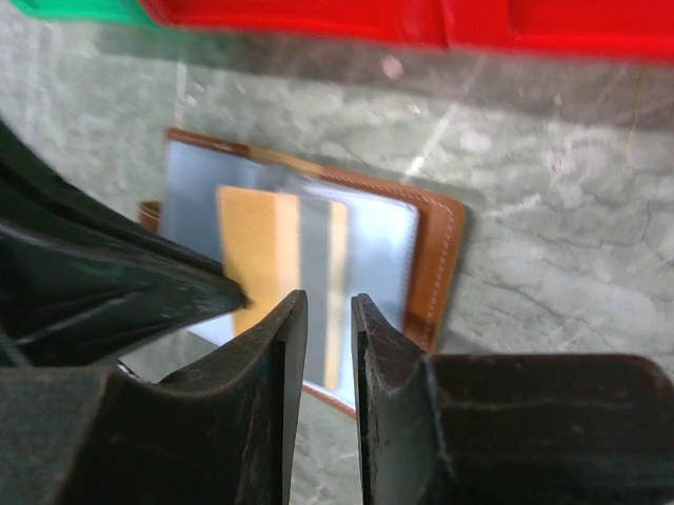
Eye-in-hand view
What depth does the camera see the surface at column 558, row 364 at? It's roughly 3.4 cm from the lens.
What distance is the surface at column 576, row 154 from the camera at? Somewhere near 11.7 cm.
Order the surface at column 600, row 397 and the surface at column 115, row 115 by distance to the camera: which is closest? The surface at column 600, row 397 is nearer.
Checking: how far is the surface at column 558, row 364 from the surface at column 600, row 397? The distance is about 0.4 cm.
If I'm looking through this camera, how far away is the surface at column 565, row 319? Estimated at 12.6 cm.
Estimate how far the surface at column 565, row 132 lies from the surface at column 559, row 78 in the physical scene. They're about 1.5 cm apart.
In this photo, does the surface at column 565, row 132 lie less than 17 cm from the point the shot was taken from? yes
